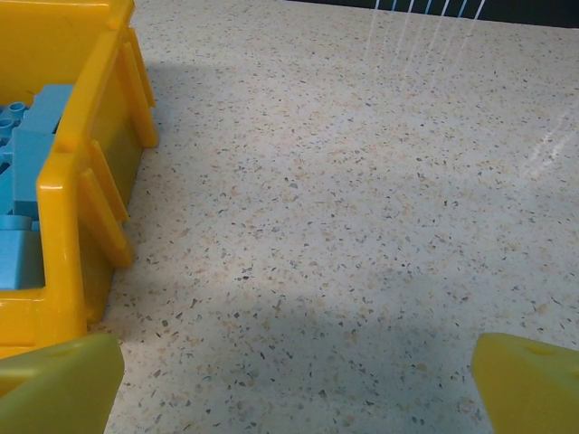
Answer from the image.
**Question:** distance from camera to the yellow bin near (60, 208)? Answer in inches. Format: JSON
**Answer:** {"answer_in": 4.4}

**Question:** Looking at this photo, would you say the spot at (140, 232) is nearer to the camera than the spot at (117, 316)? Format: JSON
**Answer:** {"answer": false}

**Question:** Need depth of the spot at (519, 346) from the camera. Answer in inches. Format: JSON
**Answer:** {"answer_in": 3.1}

